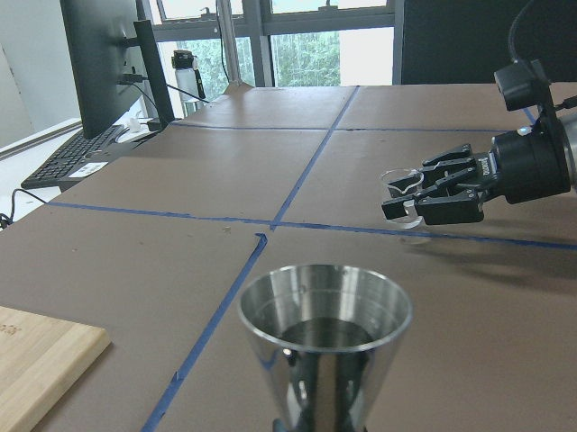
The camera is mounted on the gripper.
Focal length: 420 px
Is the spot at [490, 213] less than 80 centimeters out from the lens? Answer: Yes.
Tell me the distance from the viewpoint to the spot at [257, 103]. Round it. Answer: Looks like 114 centimeters.
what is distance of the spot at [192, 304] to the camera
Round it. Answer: The camera is 44 centimeters from the spot at [192, 304].
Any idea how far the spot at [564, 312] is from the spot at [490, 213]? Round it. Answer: Just about 19 centimeters.
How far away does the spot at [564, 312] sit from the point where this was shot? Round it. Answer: Close to 39 centimeters.
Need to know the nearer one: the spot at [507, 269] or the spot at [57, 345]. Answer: The spot at [57, 345].
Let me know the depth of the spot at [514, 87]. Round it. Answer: About 38 centimeters.
